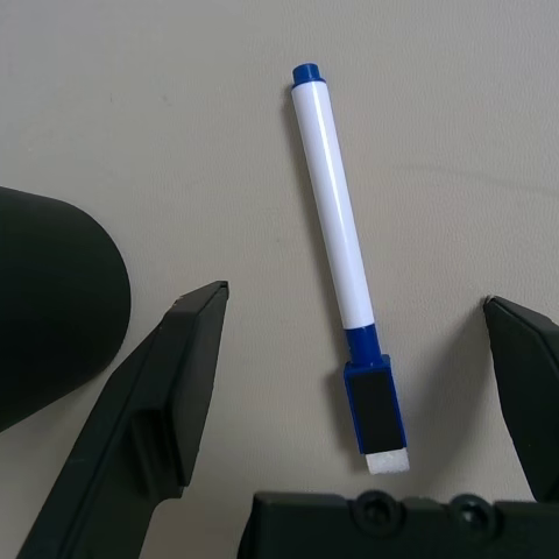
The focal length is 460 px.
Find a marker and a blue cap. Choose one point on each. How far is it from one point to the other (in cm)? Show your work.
Marker: pixel (369, 384), depth ≈ 12.9 cm
Blue cap: pixel (308, 72), depth ≈ 12.5 cm
Difference across the image ≈ 8.8 cm
Depth difference = 12.9 − 12.5 = 0.4 cm
Straight-line distance = √(difference across the image² + depth difference²) = √(8.8² + 0.4²) = 8.8 cm
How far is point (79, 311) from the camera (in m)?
0.120
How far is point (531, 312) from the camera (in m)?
0.110
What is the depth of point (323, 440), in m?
0.140
